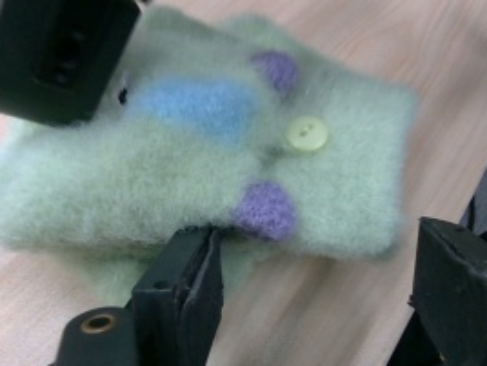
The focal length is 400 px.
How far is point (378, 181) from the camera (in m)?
0.100
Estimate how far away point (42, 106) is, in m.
0.090
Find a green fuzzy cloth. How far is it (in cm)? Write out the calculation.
Pixel: (84, 192)
Opposite edges: (3, 139), (400, 178)
Span in the image = sqrt((400 - 3)^2 + (178 - 139)^2) = 399 px
True span ≈ 9.4 cm
Depth = focal length * true span / span in the image = 400 * 9.4 / 399 = 9.4 cm
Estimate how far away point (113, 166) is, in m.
0.091
